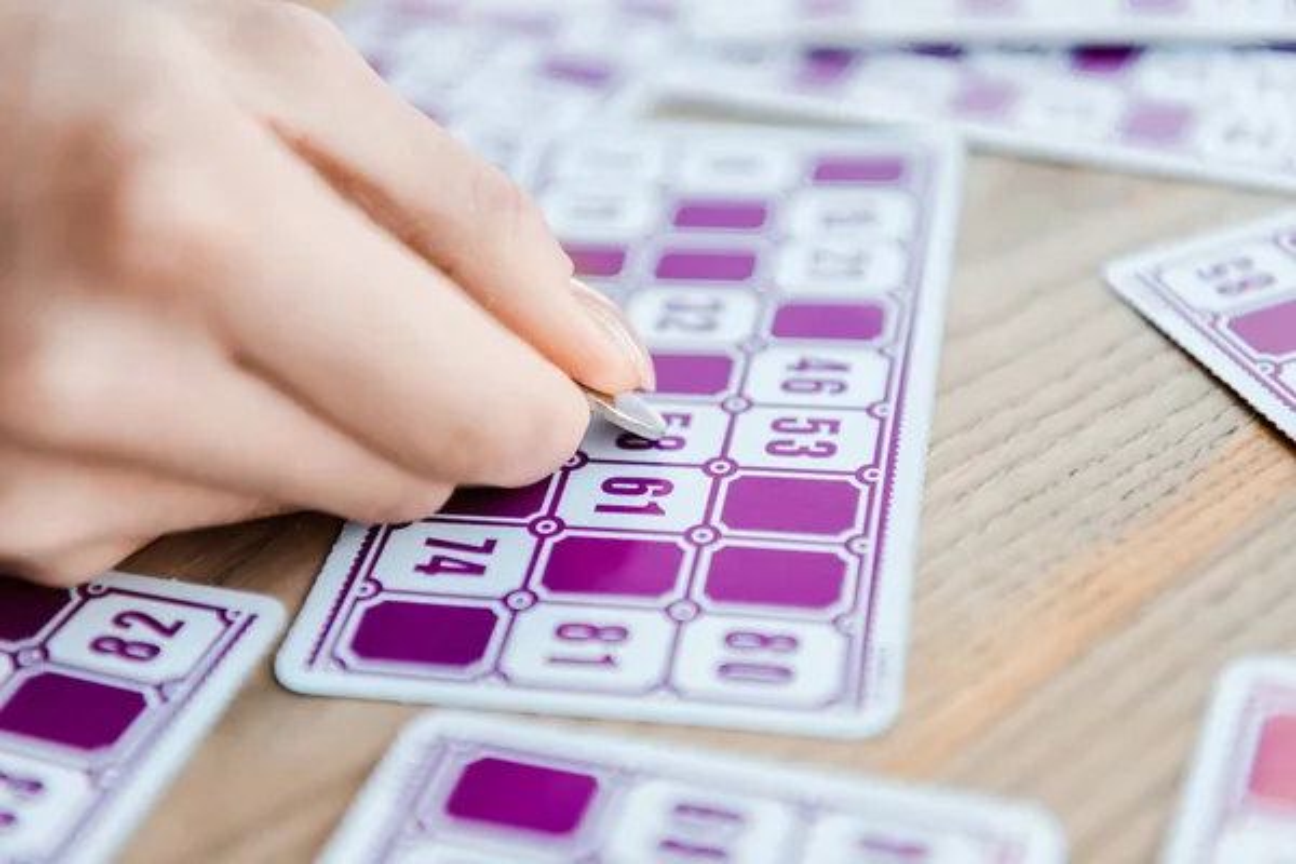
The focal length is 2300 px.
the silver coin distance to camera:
0.275 metres
